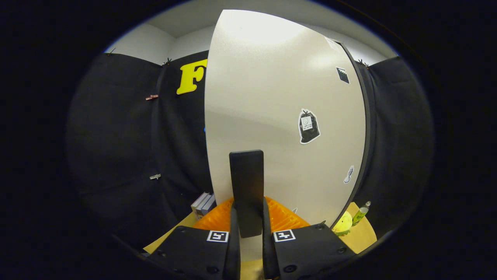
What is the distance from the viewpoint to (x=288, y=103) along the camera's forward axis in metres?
0.14

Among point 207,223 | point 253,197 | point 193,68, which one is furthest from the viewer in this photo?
point 193,68

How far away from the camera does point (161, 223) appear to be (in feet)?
2.12

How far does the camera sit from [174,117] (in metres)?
0.76

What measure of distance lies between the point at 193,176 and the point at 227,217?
81.1 cm

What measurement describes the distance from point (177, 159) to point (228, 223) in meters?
0.86

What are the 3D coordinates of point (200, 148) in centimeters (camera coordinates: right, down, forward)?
(-33.0, 2.4, 78.1)

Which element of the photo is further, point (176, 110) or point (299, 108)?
point (176, 110)

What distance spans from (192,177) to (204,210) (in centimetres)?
42.9

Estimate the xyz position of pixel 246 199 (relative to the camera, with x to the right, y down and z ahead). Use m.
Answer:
(-0.004, 0.063, 0.119)

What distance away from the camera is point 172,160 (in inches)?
30.95

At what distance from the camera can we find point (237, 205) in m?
0.12

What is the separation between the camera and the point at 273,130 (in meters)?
0.15

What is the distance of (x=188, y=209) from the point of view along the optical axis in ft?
2.66

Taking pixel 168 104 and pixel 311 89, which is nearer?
pixel 311 89

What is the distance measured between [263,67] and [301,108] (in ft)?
0.25

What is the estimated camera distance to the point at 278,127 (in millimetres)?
148

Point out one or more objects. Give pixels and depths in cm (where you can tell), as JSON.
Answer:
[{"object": "white cabinet door", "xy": [280, 97], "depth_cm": 14.2}, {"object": "green bottle", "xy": [361, 212]}, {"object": "flat black upright handle", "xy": [246, 183], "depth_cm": 11.8}]
